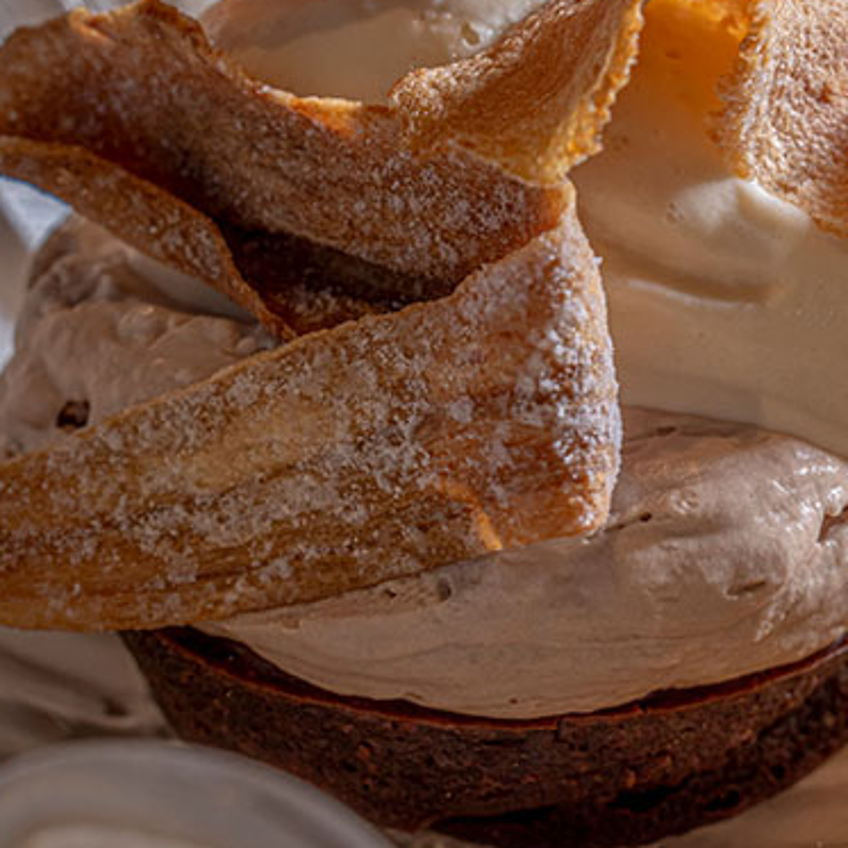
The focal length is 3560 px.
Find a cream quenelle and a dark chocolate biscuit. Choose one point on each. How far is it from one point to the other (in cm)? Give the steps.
Cream quenelle: pixel (683, 230), depth: about 29.8 cm
Dark chocolate biscuit: pixel (537, 753), depth: about 30.9 cm
Offset in the image plane: about 4.7 cm
Depth offset = 30.9 - 29.8 = 1.1 cm
Total distance = sqrt(offset in the image plane^2 + depth offset^2) = sqrt(4.7^2 + 1.1^2) = 4.8 cm
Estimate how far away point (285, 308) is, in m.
0.301
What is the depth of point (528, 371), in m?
0.282
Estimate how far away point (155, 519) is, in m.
0.290
